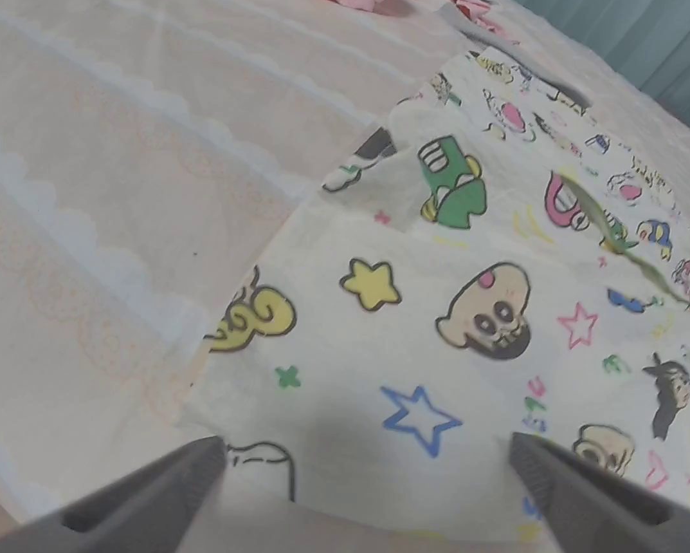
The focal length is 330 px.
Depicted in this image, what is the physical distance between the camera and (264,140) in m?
0.15

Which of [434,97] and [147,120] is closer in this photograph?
[147,120]

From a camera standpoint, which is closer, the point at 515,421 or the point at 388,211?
the point at 515,421

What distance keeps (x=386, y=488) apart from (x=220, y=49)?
0.25 metres

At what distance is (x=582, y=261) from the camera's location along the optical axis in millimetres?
166

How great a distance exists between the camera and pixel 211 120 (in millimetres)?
151

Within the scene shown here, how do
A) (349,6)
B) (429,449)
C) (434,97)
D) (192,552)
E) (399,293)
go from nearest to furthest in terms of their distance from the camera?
(192,552) < (429,449) < (399,293) < (434,97) < (349,6)

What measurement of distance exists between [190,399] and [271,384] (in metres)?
0.03

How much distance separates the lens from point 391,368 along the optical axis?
0.371 feet

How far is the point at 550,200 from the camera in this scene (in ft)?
0.53

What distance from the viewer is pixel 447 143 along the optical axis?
0.490 feet

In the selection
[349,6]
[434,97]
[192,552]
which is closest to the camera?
[192,552]

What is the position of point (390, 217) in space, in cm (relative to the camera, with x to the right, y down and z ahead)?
(2.0, -2.6, 14.3)

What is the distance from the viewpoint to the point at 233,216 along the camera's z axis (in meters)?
0.13

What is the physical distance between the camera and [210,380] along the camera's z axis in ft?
0.32

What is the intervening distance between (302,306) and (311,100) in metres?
0.13

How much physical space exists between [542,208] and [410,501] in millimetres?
156

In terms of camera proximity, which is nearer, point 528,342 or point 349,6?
point 528,342

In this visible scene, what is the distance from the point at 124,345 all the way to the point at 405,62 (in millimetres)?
279

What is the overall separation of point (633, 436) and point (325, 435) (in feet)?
0.52

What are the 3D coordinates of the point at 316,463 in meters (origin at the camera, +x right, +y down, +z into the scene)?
(-0.009, 0.056, 0.093)

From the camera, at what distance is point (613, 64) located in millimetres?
1007

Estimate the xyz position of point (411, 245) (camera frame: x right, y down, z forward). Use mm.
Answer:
(28, -13, 141)
